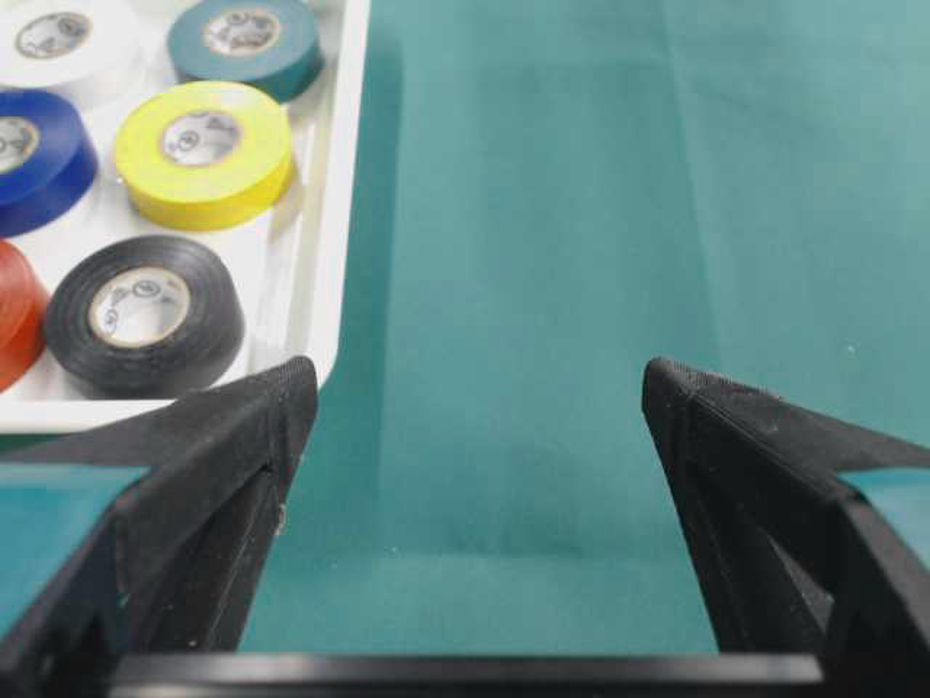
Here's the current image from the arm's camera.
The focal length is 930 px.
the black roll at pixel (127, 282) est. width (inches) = 3
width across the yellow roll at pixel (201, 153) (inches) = 3
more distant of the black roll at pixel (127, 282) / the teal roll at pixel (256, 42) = teal roll
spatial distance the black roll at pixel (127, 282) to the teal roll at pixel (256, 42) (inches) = 6
